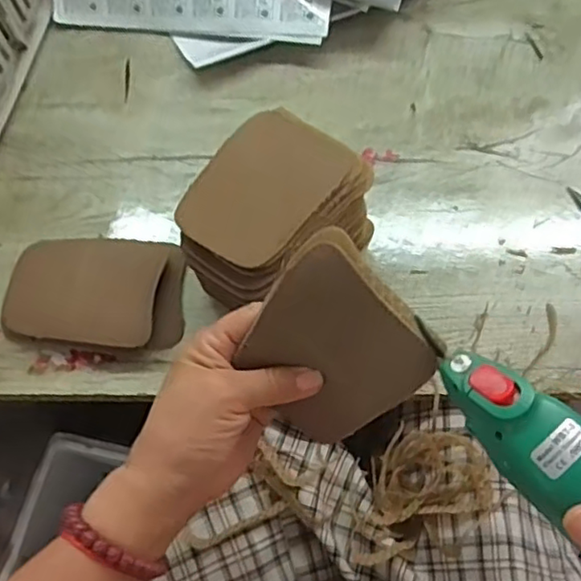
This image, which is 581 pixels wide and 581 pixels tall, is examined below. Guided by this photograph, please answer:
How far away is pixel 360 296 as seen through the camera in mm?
309

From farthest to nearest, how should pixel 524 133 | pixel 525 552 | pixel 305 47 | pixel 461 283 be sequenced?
pixel 305 47, pixel 524 133, pixel 461 283, pixel 525 552

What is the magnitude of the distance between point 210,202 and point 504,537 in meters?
0.316

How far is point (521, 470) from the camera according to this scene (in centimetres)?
24.6

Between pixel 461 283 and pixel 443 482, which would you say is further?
pixel 461 283

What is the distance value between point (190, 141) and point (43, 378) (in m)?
0.241

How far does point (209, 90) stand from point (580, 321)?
38.5 cm

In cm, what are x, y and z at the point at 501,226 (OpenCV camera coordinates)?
(17.8, -5.3, 51.6)

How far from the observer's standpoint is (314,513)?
0.444 m

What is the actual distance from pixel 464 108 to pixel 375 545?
1.292 ft

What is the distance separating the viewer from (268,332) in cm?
34.3

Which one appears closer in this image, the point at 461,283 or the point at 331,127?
the point at 461,283

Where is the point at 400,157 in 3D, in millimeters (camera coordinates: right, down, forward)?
(99, -111, 558)

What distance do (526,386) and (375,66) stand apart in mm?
432

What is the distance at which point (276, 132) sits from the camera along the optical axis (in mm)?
479

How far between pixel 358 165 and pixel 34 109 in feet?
1.058

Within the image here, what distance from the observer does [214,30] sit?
62.7 centimetres

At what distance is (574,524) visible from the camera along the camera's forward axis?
224mm

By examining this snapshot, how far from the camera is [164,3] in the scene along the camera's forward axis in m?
0.642

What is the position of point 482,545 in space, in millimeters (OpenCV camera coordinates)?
(138, 183, 404)

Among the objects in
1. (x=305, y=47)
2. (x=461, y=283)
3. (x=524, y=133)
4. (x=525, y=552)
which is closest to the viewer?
(x=525, y=552)

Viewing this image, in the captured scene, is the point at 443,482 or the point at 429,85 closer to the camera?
the point at 443,482

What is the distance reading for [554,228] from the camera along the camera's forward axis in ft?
1.661
